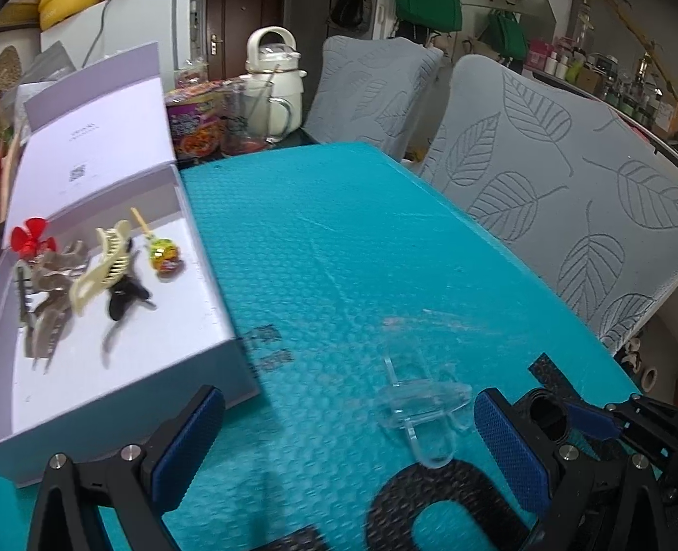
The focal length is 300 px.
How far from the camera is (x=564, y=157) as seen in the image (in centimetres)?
29.5

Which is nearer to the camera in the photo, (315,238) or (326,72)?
(315,238)

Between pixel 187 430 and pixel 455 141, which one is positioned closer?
pixel 187 430

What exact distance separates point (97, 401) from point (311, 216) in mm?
234

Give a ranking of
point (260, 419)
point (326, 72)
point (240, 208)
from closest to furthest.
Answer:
1. point (260, 419)
2. point (240, 208)
3. point (326, 72)

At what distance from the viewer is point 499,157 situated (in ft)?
1.175

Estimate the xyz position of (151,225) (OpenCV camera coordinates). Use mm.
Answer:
(-191, -55, 263)

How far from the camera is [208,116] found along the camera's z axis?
0.372m

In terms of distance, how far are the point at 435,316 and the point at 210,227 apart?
0.706 ft

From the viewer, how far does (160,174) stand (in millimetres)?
244

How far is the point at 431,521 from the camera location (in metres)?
0.112

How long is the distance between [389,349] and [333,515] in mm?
108

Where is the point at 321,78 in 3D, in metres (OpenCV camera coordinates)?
(-0.055, -0.592, 0.761)

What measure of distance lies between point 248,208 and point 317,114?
64.2 centimetres

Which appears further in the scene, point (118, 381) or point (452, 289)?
point (452, 289)

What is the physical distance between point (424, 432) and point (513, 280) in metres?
0.164

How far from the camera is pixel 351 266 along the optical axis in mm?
240

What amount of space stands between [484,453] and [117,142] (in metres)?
0.426

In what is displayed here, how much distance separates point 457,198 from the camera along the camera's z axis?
0.413m

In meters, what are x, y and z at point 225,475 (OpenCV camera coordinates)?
(-0.061, 0.104, 0.124)

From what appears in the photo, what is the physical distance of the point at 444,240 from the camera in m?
0.270

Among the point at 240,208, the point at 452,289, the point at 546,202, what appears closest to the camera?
the point at 452,289

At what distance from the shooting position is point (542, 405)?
139mm
